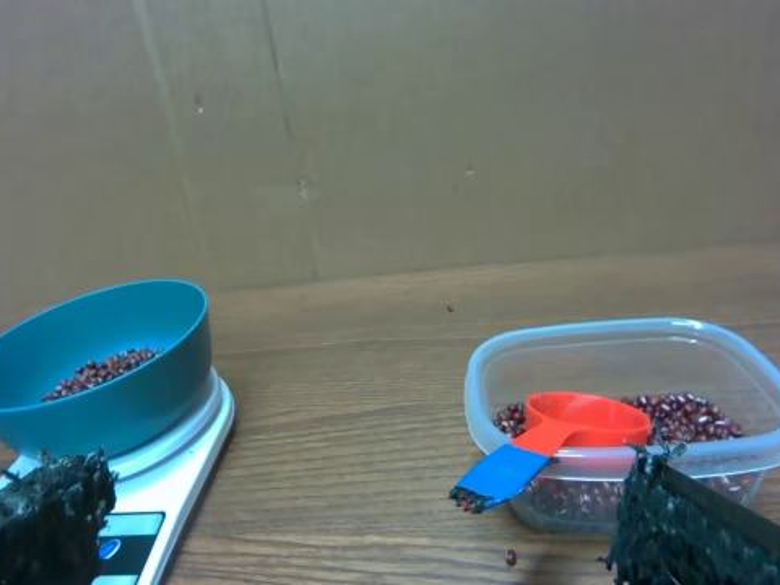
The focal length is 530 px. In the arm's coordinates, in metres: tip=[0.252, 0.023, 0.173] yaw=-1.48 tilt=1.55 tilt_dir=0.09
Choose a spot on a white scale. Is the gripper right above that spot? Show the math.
White scale: at (166, 470)
Going straight down, the gripper lands: below the image
Offset right in the image ≈ -0.161 m
Offset up in the image ≈ 0.190 m
Image right, in the arm's axes = (cos(yaw), sin(yaw)) = (cos(-1.48), sin(-1.48)) = (0.091, -0.996)
Image up, in the arm's axes = (-sin(yaw), cos(yaw)) = (0.996, 0.091)
Move = offset right × image right + offset up × image up = -0.161 × (0.091, -0.996) + 0.190 × (0.996, 0.091) = (0.175, 0.178) m
New position = tip + move = (0.252, 0.023) + (0.175, 0.178) = (0.427, 0.201) m
Length of the move = √(0.175² + 0.178²) = 0.250 m
Lined up (within 0.02 m)? 0.250 ≥ 0.02, so no
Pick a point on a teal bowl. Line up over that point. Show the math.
Teal bowl: at (148, 314)
Going straight down, the gripper lands: below the image
Offset right in the image ≈ -0.207 m
Offset up in the image ≈ 0.320 m
Image right, in the arm's axes = (cos(yaw), sin(yaw)) = (cos(-1.48), sin(-1.48)) = (0.091, -0.996)
Image up, in the arm's axes = (-sin(yaw), cos(yaw)) = (0.996, 0.091)
Move = offset right × image right + offset up × image up = -0.207 × (0.091, -0.996) + 0.320 × (0.996, 0.091) = (0.300, 0.235) m
New position = tip + move = (0.252, 0.023) + (0.300, 0.235) = (0.552, 0.258) m
Length of the move = √(0.300² + 0.235²) = 0.381 m
Already lined up (within 0.02 m)? 0.381 ≥ 0.02, so no
